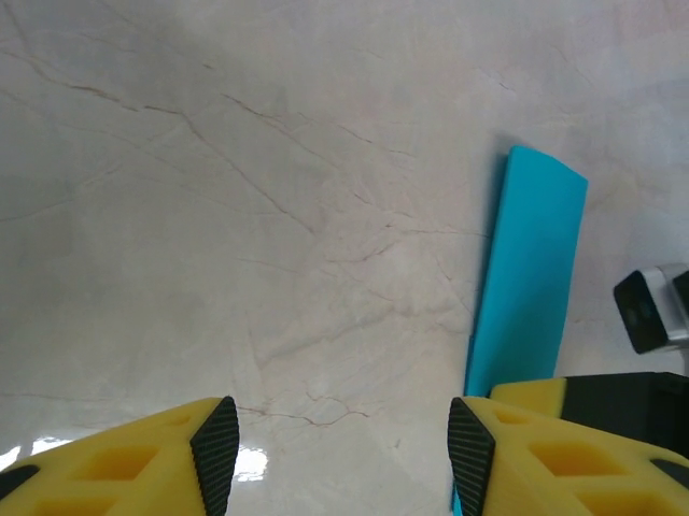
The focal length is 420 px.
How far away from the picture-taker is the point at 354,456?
17.8cm

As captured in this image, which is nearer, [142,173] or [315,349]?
[142,173]

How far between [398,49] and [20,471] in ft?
0.591

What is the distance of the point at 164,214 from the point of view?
0.125 m

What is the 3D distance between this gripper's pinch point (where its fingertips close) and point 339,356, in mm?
77

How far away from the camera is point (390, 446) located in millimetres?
192

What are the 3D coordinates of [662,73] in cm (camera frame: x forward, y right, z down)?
(36.0, 27.9, -16.0)

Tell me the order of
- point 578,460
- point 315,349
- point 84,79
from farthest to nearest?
point 315,349 > point 84,79 > point 578,460

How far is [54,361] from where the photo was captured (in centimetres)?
11.1

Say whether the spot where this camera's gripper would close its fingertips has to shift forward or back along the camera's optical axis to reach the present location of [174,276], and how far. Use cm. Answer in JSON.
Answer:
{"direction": "forward", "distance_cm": 3.5}

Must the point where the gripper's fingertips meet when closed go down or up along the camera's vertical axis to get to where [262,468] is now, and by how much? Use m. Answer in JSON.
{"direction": "down", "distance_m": 0.040}

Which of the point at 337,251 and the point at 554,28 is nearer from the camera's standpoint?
the point at 337,251

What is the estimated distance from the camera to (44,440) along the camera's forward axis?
0.364 feet

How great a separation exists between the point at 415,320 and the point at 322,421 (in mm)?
62

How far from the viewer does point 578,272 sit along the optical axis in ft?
0.960

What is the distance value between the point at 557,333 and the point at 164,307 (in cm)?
24.1

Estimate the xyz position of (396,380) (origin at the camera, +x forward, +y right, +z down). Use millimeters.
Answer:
(191, 26, 55)

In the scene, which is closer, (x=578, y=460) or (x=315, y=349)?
(x=578, y=460)

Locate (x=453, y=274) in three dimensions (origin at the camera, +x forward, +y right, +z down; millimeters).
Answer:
(209, 57, 8)

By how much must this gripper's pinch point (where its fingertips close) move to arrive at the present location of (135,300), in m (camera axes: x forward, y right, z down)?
(0.029, -0.060, -0.023)

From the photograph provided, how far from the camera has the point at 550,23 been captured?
24.6cm

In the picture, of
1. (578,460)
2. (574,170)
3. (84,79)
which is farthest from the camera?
(574,170)

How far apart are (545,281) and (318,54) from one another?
18.7cm

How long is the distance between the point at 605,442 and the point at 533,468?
16 millimetres

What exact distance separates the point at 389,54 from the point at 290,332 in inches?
4.69

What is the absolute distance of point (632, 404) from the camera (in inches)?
7.04

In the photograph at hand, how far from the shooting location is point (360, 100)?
16.6 cm
